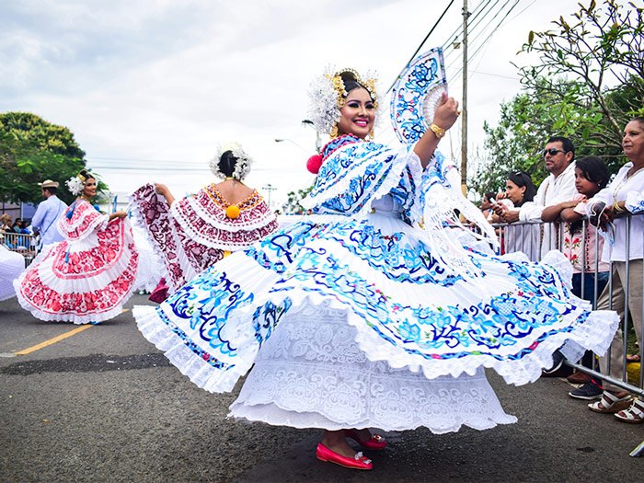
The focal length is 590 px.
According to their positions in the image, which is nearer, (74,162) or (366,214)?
(366,214)

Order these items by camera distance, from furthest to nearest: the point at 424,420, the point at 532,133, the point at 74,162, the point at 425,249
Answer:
the point at 74,162 > the point at 532,133 > the point at 425,249 > the point at 424,420

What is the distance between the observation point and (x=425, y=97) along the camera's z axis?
3086 mm

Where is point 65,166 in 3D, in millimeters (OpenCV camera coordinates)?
(-11767, -3422, 27031)

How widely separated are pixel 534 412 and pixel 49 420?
313 centimetres

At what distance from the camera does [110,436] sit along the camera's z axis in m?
3.38

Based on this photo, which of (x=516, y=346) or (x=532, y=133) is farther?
(x=532, y=133)

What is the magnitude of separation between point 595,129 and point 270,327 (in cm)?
507

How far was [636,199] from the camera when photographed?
362 centimetres

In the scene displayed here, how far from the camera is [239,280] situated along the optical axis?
2.93 metres

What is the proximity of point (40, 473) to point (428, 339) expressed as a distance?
1.97 meters

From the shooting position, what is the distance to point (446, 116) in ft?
9.23

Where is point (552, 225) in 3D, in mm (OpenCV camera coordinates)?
(1962, -133, 5012)

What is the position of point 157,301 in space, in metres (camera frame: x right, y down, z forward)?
(-1.85, 0.67, 6.64)

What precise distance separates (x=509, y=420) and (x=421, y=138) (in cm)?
140

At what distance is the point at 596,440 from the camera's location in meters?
3.41

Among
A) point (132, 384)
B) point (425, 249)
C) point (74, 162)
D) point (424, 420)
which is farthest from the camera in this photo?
point (74, 162)

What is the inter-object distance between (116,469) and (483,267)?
214cm

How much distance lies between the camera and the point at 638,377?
13.9ft

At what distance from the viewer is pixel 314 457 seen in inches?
122

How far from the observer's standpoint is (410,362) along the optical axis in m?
2.37

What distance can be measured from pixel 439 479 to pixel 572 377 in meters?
2.46

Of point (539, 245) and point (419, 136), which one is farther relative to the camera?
point (539, 245)
